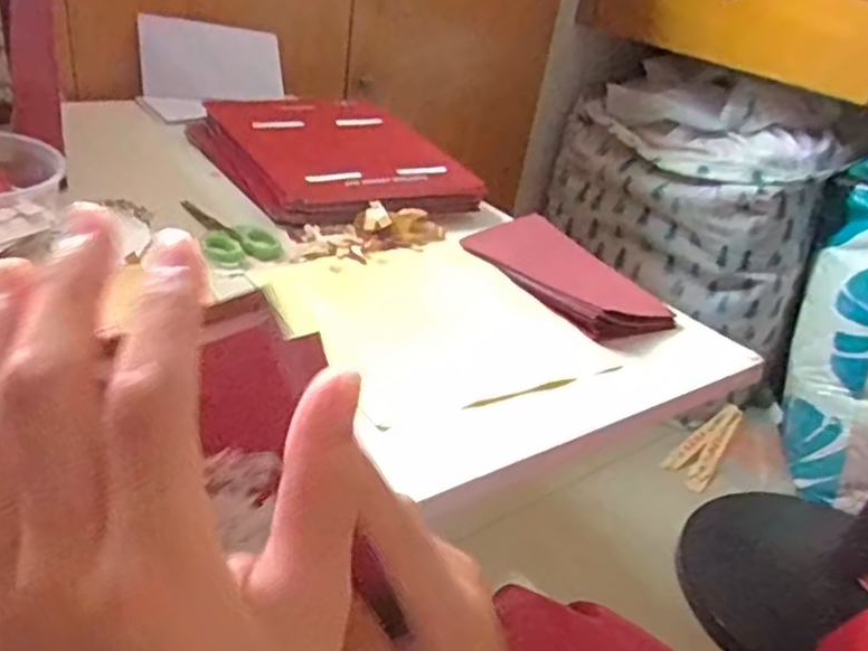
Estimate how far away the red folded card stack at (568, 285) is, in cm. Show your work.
Opposite edges: (462, 240), (674, 325)
True span ≈ 19.8 cm
Apparent span = sqrt((674 - 462)^2 + (325 - 240)^2) = 228 px
Focal length ≈ 750 px
Depth = focal length * true span / apparent span = 750 * 19.8 / 228 = 65.1 cm
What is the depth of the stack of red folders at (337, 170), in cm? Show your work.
Opposite edges: (191, 130), (484, 197)
True span ≈ 31.3 cm
Apparent span = sqrt((484 - 191)^2 + (197 - 130)^2) = 301 px
Depth = focal length * true span / apparent span = 750 * 31.3 / 301 = 78.0 cm
